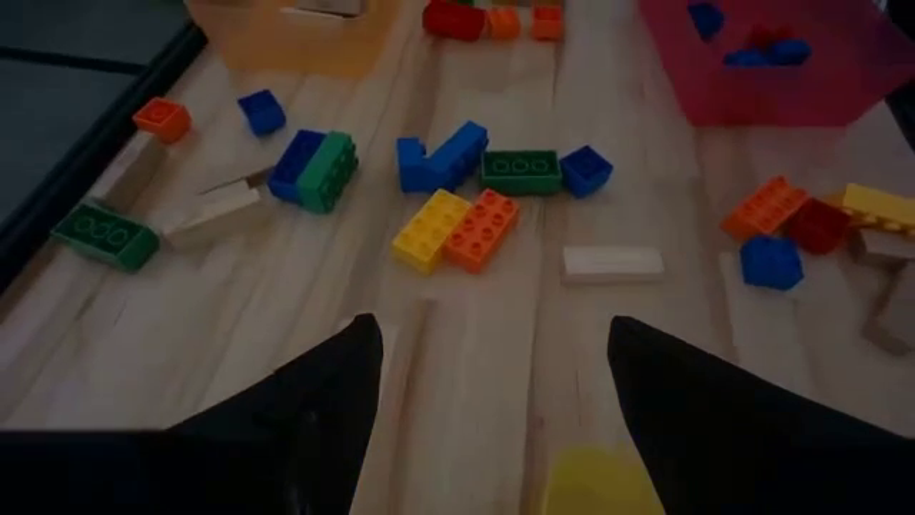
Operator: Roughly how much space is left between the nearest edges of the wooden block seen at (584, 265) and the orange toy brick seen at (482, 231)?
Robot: 4 centimeters.
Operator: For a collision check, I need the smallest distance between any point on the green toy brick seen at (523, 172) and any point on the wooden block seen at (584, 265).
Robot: 6 centimeters.
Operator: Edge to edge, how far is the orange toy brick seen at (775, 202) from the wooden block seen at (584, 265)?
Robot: 7 centimeters.
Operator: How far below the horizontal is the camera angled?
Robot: 56°.
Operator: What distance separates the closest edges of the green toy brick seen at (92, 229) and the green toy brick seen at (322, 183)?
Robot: 11 centimeters.
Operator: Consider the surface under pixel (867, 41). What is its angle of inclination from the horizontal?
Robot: 87°.
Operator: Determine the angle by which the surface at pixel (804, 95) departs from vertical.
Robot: 3°.
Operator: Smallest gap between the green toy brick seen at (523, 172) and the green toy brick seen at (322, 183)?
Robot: 11 centimeters.
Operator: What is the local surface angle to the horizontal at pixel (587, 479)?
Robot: 1°.
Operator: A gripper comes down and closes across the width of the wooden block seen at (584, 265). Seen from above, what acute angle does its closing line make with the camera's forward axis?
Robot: 0°.
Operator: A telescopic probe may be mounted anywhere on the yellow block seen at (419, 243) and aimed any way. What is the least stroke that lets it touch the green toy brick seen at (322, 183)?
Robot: 7 centimeters.
